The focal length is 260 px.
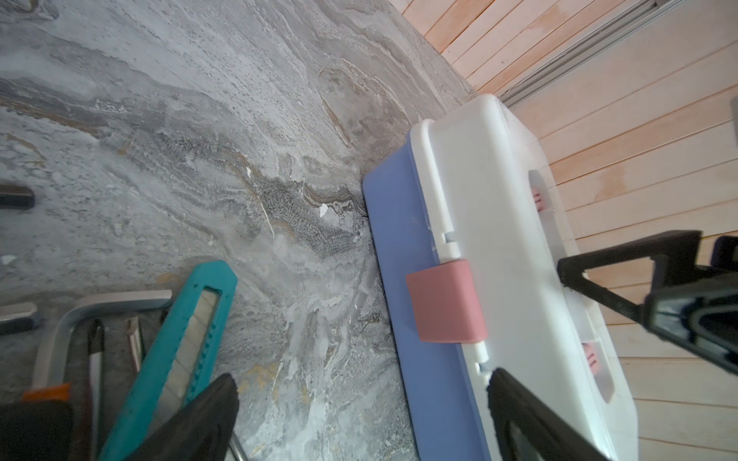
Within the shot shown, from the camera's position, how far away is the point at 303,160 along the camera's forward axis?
217 millimetres

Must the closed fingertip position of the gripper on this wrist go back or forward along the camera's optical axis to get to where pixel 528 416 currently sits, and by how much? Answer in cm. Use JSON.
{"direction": "back", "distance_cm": 2.3}

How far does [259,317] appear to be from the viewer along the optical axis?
16.0cm

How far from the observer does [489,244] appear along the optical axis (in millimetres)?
166

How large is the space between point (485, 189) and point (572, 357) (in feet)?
0.329

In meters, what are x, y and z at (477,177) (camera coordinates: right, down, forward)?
(0.075, -0.036, 0.170)

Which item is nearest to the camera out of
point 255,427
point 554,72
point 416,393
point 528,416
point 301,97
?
point 528,416

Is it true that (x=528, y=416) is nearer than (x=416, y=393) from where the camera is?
Yes

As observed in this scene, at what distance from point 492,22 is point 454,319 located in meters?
0.636

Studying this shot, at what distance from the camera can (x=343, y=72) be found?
289 mm

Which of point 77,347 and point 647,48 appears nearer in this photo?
point 77,347

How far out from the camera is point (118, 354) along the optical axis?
0.382ft

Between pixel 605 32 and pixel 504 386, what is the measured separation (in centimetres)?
87.1

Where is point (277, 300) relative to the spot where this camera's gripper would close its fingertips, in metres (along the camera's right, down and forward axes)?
(-0.055, -0.012, 0.077)

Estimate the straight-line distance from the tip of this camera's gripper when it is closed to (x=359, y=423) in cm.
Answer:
11.9

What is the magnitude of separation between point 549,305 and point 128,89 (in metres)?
0.265

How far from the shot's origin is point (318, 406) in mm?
170

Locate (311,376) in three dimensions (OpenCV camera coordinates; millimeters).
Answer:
(-34, 87, 172)

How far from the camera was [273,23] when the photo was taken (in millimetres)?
236

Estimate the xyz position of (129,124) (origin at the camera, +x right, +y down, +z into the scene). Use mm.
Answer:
(-128, -58, 142)

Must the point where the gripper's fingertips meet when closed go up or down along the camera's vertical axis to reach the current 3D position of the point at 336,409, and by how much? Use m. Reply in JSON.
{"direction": "down", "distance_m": 0.060}

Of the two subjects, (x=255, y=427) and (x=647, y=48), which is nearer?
(x=255, y=427)

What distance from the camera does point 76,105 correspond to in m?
0.129

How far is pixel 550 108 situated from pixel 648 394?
25.64 inches

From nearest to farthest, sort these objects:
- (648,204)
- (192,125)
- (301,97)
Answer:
(192,125) < (301,97) < (648,204)

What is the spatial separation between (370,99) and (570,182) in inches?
24.29

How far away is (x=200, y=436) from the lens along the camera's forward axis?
73 mm
